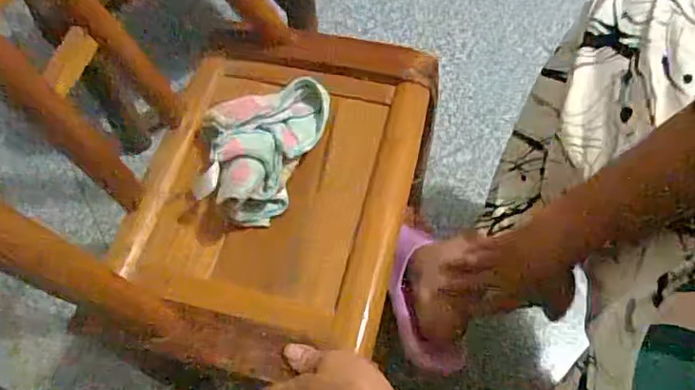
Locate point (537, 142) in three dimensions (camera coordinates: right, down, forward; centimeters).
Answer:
(17.9, -5.0, 53.9)

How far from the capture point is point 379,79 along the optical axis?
0.593 m

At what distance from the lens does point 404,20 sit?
108.1cm

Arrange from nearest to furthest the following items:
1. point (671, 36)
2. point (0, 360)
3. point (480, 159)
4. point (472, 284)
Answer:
1. point (671, 36)
2. point (472, 284)
3. point (0, 360)
4. point (480, 159)

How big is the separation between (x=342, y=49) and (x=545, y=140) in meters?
0.230

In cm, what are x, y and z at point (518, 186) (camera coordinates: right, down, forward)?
(16.6, -0.8, 55.5)

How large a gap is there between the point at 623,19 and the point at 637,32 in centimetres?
2.0

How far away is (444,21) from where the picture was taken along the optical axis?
3.556ft

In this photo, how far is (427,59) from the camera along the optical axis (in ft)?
1.971

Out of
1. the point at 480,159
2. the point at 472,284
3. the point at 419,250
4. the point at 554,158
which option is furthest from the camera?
the point at 480,159

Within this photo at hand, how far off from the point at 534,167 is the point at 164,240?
13.92 inches

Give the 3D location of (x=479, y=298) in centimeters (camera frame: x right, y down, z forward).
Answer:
(13.5, 10.6, 58.4)

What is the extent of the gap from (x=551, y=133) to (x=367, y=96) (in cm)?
18.8

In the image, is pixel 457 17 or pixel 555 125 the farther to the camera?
pixel 457 17

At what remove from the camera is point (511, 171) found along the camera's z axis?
1.856 ft

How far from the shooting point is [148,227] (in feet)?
1.732

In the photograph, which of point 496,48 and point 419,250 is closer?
point 419,250

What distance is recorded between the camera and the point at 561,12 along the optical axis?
42.77 inches

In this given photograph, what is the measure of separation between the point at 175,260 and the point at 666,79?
17.52 inches

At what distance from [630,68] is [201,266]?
0.412m

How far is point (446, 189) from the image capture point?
87.4 centimetres

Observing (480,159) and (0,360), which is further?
(480,159)

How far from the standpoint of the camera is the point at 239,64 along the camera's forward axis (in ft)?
1.991
